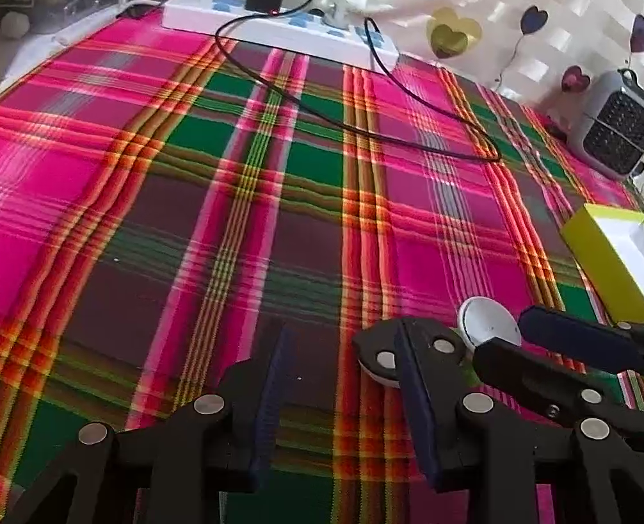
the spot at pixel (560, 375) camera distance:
0.110 meters.
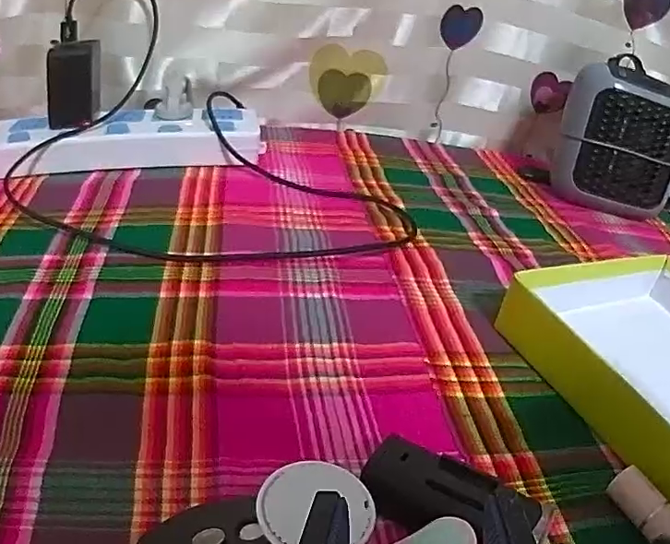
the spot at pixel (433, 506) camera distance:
0.171 meters.
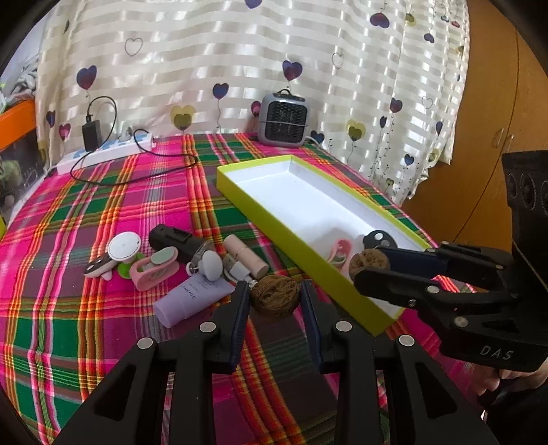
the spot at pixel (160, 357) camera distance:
0.061 meters.
